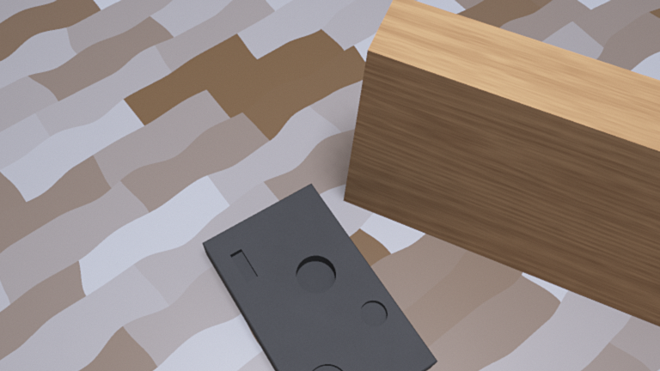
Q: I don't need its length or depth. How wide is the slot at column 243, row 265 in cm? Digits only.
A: 0.6
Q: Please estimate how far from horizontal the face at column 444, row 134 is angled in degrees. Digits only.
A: 90
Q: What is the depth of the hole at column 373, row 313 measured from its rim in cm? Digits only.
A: 0.3
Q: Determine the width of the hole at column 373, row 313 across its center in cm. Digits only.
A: 1.2
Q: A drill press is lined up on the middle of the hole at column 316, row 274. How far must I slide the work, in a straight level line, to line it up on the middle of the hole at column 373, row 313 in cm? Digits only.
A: 3.1
